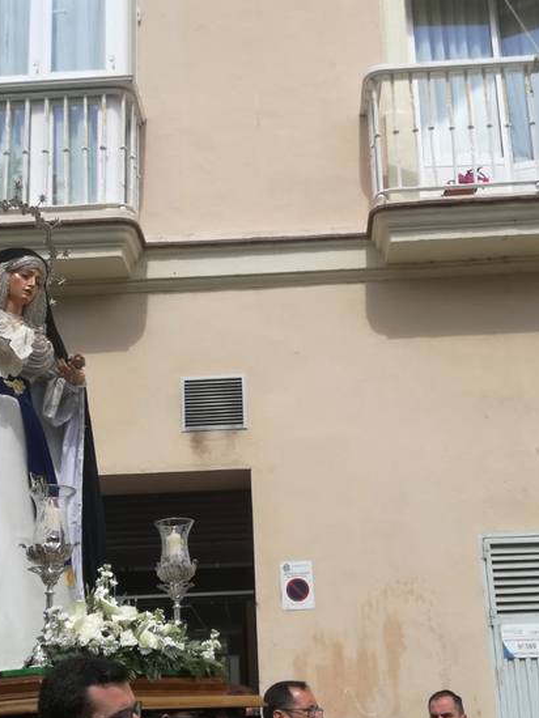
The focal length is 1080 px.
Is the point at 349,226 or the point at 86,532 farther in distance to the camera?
the point at 349,226

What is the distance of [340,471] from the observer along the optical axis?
7837 millimetres

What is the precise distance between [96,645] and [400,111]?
19.0 feet

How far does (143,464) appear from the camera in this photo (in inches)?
311

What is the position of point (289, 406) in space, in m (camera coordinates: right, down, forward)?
(0.15, 0.35, 8.01)

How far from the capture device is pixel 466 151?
8687mm

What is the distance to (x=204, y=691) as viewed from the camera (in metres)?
4.01

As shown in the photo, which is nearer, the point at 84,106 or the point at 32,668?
the point at 32,668

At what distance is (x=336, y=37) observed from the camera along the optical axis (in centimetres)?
898

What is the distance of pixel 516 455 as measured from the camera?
7795 mm

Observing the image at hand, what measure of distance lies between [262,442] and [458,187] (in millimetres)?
2375

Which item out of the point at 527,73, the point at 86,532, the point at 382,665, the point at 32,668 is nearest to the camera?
the point at 32,668

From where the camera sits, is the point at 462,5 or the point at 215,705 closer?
the point at 215,705

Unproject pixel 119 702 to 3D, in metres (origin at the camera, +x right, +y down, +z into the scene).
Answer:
(-0.42, 0.96, 2.94)

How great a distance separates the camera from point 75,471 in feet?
17.5

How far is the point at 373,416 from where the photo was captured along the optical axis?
7.96 meters

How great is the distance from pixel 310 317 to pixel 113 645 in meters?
4.73

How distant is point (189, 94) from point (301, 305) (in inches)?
80.7

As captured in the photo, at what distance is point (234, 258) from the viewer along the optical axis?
8.37 metres

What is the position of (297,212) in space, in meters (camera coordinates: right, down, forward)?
(0.22, -1.15, 8.55)

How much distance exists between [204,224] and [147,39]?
1737mm

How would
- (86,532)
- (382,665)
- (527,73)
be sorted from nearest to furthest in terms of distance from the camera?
(86,532) < (382,665) < (527,73)

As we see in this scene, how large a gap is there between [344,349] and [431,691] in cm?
256
